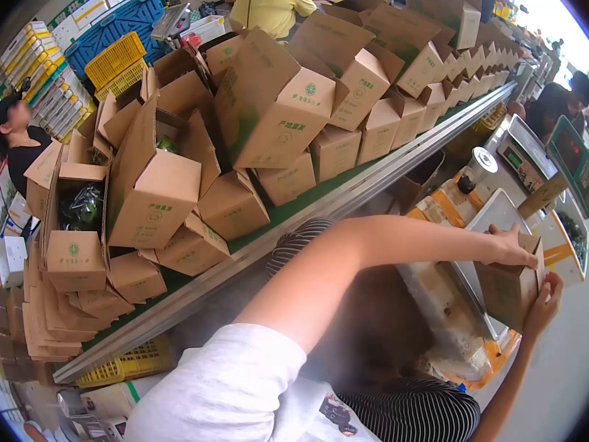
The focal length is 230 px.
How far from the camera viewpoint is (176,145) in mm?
320

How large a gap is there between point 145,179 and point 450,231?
1.140ft

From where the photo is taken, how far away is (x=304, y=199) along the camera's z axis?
0.486 meters

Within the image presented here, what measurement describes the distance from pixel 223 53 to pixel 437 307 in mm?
694

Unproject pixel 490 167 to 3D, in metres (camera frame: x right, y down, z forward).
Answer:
(0.504, -0.137, 0.404)

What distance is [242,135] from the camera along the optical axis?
278mm

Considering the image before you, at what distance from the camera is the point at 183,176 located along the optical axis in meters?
0.244

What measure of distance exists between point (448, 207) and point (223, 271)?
592 millimetres

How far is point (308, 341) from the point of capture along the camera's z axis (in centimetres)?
19.4

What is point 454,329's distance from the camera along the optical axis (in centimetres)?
39.3

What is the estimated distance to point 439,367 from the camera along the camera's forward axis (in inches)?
19.29

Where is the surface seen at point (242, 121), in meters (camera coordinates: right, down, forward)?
(-0.068, -0.132, 0.274)

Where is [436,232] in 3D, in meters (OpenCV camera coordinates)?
(0.166, 0.013, 0.226)

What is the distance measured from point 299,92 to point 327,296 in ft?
0.747

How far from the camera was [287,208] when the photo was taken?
0.483 m

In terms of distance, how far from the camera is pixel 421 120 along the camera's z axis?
0.445 meters
